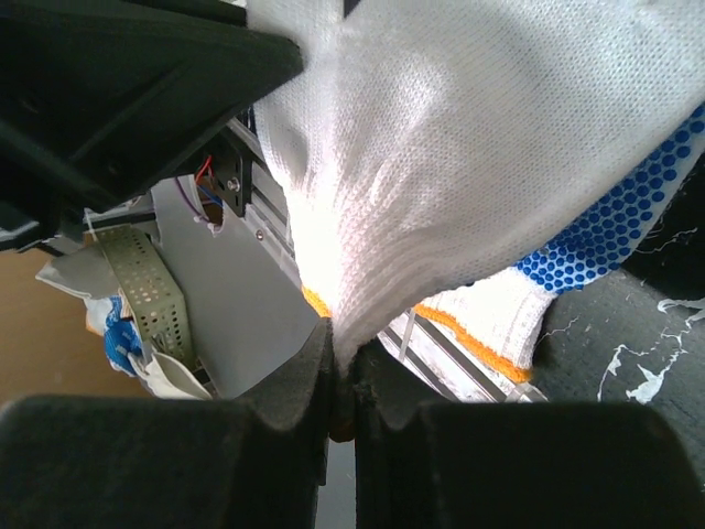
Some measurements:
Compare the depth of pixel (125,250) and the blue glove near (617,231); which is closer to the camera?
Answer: The blue glove near (617,231)
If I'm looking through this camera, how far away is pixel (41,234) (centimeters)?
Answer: 12.9 centimeters
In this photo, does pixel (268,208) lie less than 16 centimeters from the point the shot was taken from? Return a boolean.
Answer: False
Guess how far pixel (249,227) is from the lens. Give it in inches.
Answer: 16.2 inches
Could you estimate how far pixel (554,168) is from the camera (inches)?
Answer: 4.3 inches
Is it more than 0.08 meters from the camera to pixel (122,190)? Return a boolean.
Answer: True
